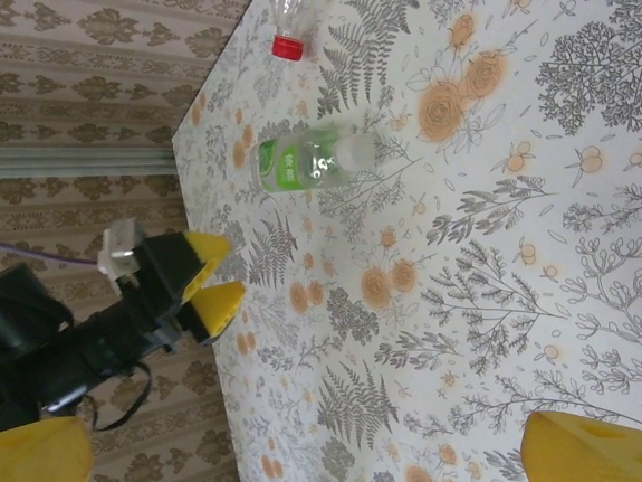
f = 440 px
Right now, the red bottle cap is 43.6 cm from the gripper tips.
